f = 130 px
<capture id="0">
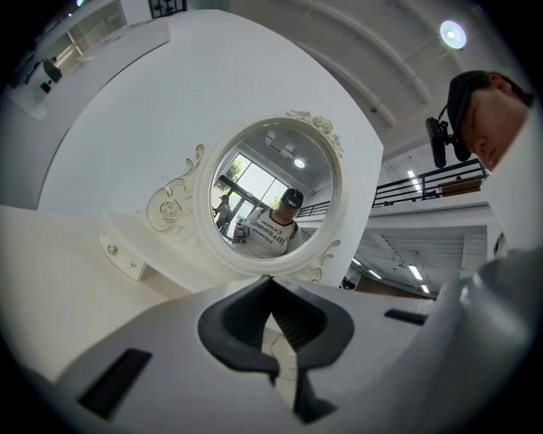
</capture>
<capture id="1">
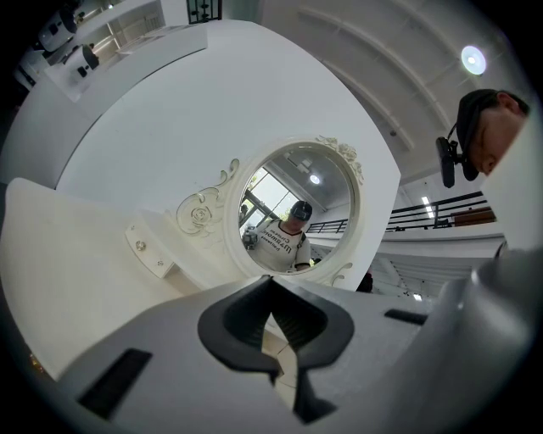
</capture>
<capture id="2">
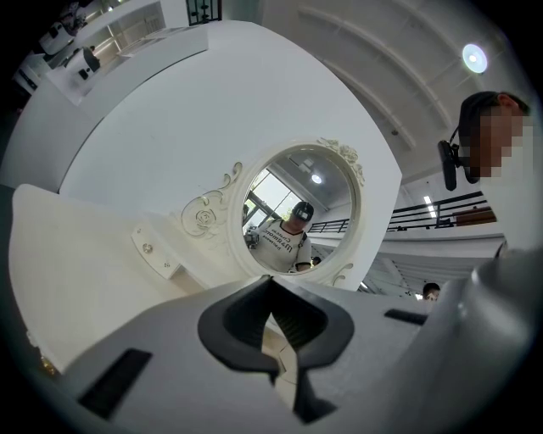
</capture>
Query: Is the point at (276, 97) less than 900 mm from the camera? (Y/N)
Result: Y
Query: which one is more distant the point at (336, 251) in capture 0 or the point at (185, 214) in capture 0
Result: point at (336, 251) in capture 0
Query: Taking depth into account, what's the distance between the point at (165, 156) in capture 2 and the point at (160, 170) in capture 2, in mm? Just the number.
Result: 64
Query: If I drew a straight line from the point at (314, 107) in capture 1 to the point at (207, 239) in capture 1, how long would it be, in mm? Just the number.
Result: 786
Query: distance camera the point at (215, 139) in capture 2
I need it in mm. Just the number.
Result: 425
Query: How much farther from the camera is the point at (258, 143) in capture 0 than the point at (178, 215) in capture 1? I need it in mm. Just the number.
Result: 98
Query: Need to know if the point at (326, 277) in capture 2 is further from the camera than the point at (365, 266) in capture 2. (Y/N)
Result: N
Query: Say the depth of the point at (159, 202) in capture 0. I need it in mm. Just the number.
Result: 310
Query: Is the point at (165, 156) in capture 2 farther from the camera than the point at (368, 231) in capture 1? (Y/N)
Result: N
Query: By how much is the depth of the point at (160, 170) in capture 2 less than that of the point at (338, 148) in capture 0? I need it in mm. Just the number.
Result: 98
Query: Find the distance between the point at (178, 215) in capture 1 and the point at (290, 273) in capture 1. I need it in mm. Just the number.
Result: 428
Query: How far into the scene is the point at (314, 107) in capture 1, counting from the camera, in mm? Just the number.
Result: 527
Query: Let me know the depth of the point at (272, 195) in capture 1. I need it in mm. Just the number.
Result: 505
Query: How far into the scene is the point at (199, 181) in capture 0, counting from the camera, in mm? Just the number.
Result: 344
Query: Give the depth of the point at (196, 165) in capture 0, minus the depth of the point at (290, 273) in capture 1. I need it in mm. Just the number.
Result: -85
